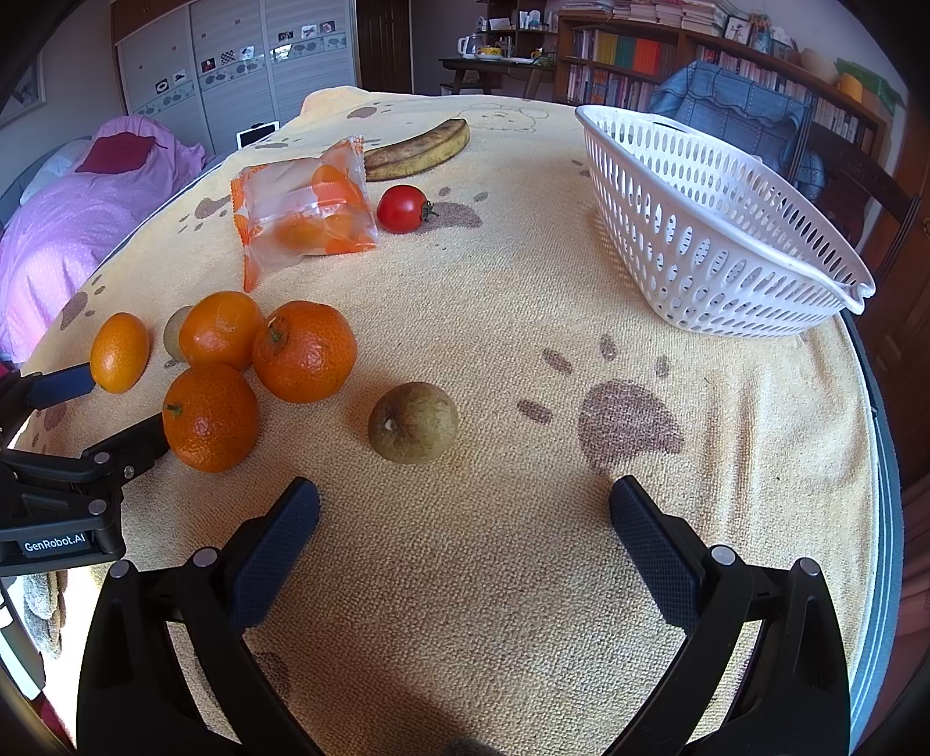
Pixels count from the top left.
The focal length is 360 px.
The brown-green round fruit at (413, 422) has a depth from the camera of 10.4cm.
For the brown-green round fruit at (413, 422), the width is 2.8cm.
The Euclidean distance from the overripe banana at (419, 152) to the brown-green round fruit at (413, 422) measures 21.7cm.
